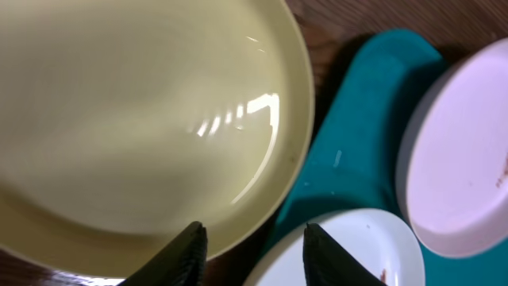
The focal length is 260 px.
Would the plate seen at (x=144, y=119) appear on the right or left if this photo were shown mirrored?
Right.
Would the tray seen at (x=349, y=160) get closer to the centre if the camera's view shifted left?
No.
